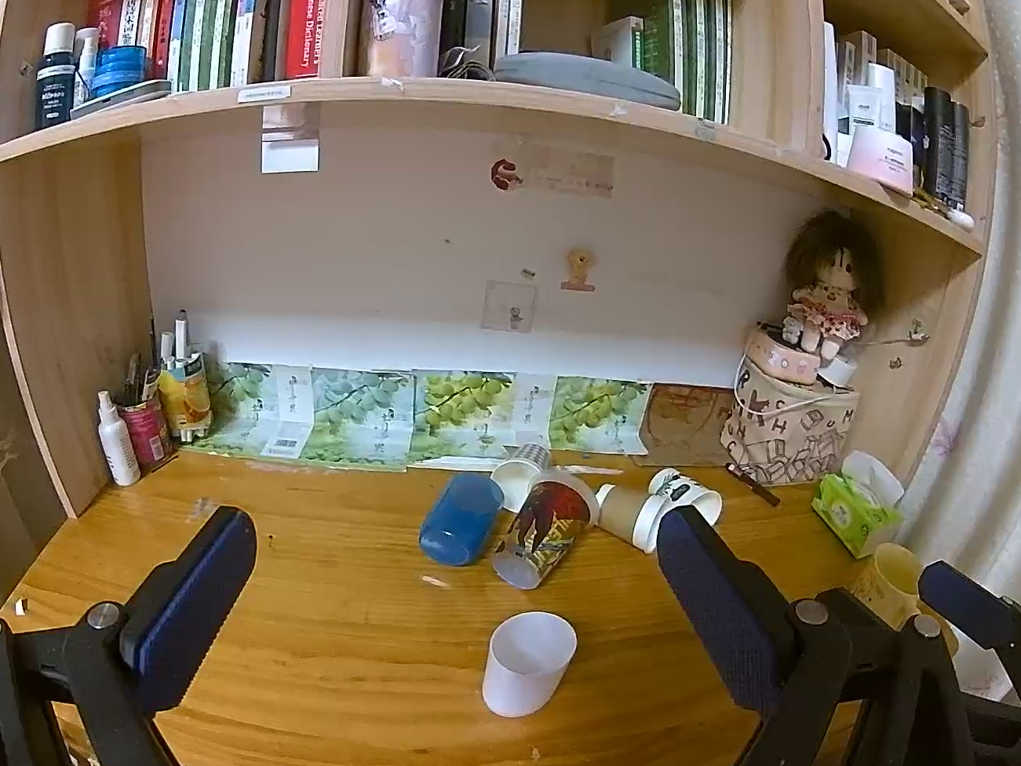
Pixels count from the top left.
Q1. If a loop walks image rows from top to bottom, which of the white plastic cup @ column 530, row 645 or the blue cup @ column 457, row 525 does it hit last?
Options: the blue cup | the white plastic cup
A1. the white plastic cup

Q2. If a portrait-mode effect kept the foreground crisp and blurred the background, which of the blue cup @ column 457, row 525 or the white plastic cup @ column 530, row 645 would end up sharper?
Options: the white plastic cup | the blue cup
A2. the white plastic cup

